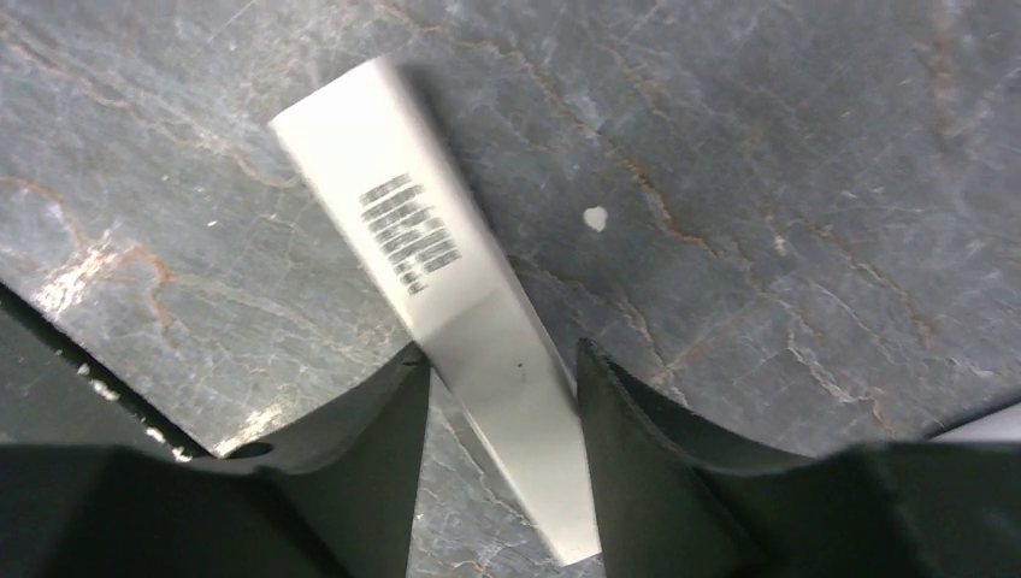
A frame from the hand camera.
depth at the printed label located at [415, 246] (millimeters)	125
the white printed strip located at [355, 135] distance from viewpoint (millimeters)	115
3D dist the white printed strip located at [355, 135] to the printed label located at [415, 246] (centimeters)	3
